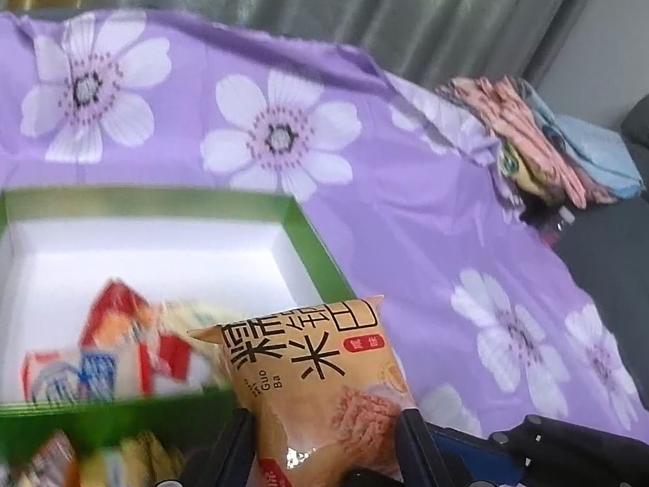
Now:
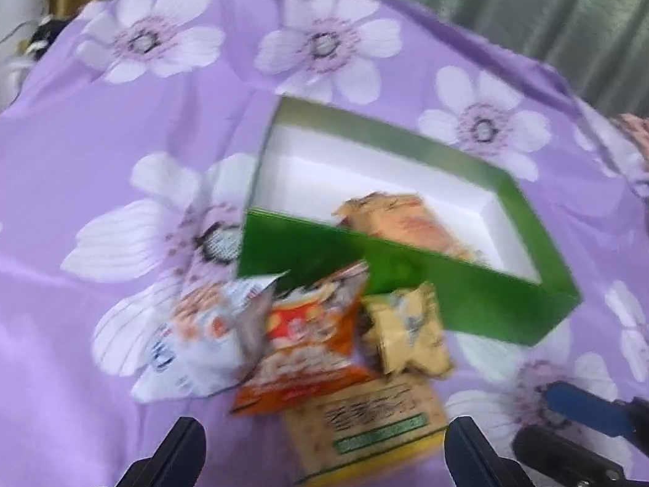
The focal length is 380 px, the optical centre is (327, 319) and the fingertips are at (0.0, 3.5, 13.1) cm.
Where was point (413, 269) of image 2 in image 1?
[132, 412]
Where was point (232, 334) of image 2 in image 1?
out of view
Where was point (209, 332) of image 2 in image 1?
out of view
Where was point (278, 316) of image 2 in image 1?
out of view
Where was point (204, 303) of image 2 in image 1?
out of view
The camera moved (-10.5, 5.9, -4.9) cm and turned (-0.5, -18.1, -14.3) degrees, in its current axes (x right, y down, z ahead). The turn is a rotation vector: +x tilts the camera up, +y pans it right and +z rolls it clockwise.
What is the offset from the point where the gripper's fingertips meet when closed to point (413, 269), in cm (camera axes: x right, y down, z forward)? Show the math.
Match in image 1: (132, 412)
Lens distortion: too large to triangulate
Depth by eye ~ 23.5 cm
Right of the camera = (x - centre x) * depth / focal length = (413 - 327) * 23.5 / 380 = 5.3 cm
Down from the camera = (y - centre y) * depth / focal length = (269 - 319) * 23.5 / 380 = -3.1 cm
From the fingertips = (right, down, depth) - fingertips = (5.3, -3.1, 23.5) - (0.0, 3.5, 13.1) = (5.3, -6.6, 10.4) cm
Between the fingers? no
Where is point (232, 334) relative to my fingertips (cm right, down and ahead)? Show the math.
Match in image 1: out of view, so can't triangulate
Depth by eye ~ 16.4 cm
Right of the camera = (x - centre x) * depth / focal length = (232 - 327) * 16.4 / 380 = -4.1 cm
Down from the camera = (y - centre y) * depth / focal length = (334 - 319) * 16.4 / 380 = 0.6 cm
From the fingertips = (right, down, depth) - fingertips = (-4.1, 0.6, 16.4) - (0.0, 3.5, 13.1) = (-4.1, -2.9, 3.3) cm
Between the fingers? no
